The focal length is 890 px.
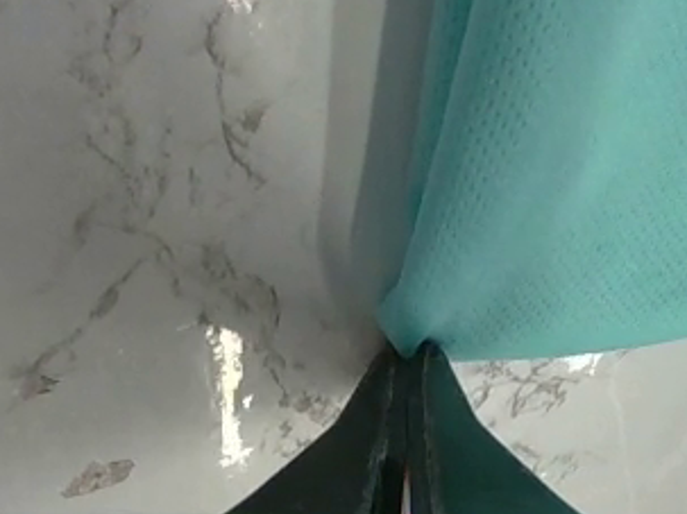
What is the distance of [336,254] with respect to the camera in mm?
130

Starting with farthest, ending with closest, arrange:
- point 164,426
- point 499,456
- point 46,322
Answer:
1. point 164,426
2. point 46,322
3. point 499,456

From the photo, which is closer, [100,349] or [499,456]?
[499,456]

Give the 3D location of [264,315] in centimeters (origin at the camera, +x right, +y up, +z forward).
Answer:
(-1.1, -0.9, 13.2)

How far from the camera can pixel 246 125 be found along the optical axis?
0.362 feet

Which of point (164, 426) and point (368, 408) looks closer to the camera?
point (368, 408)

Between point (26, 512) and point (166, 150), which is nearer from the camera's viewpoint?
point (166, 150)

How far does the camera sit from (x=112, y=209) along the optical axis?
11.1cm

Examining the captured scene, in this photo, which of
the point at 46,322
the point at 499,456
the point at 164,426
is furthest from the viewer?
the point at 164,426

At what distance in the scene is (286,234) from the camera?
12.4 centimetres

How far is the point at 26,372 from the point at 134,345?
1.4 centimetres

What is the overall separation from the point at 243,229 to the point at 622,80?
0.198 ft

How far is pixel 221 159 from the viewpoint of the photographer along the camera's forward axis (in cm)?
11.2

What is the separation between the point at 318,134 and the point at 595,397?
101 millimetres

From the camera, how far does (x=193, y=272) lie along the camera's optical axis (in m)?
0.12

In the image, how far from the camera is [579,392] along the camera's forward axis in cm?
18.2

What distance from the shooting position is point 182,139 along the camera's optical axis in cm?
10.8

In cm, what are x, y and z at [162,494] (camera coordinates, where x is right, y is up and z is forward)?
(-3.0, -3.9, 14.9)

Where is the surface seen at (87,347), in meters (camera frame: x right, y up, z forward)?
(-0.035, -0.012, 0.123)

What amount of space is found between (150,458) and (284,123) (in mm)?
62

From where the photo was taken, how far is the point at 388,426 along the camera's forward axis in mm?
108

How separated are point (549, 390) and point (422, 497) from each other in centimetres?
9.6

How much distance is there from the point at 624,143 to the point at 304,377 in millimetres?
64
